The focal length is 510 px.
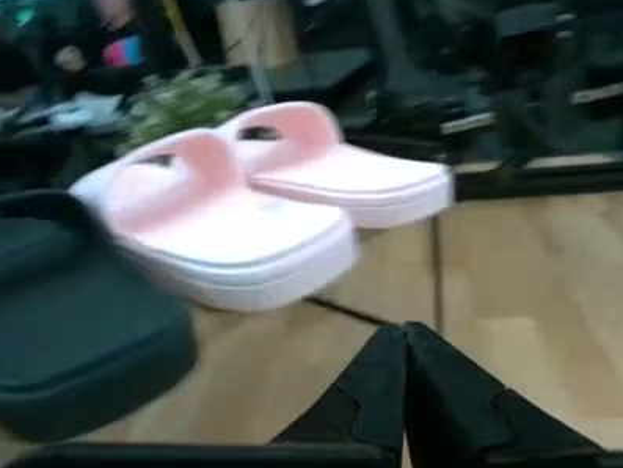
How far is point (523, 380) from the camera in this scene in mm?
402

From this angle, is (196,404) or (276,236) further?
(196,404)

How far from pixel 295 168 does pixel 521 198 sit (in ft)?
1.784

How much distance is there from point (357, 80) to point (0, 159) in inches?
71.47

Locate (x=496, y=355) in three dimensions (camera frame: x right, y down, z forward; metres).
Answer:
(0.166, 0.109, 0.439)

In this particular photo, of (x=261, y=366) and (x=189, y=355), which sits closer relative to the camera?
(x=189, y=355)

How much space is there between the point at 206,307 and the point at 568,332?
358 mm

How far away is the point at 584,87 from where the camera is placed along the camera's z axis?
472 mm

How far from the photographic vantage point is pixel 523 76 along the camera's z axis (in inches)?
18.74

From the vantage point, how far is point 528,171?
839 mm

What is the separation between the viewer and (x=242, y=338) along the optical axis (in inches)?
20.80

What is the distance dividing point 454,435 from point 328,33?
153.3 cm

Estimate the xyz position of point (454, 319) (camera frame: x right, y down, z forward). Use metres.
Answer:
(0.145, 0.087, 0.502)

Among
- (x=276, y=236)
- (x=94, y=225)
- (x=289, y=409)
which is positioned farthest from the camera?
(x=289, y=409)

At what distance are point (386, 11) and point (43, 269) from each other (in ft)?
1.926

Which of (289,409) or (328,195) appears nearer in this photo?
(328,195)

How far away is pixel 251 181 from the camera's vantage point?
0.382 m

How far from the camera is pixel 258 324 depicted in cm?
54.7

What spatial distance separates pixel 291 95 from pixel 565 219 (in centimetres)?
70.4

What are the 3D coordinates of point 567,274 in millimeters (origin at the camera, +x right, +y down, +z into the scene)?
(294, 46, 558)

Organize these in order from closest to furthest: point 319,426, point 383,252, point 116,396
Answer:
point 319,426 < point 116,396 < point 383,252

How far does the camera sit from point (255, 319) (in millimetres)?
558

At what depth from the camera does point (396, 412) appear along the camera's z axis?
64 mm
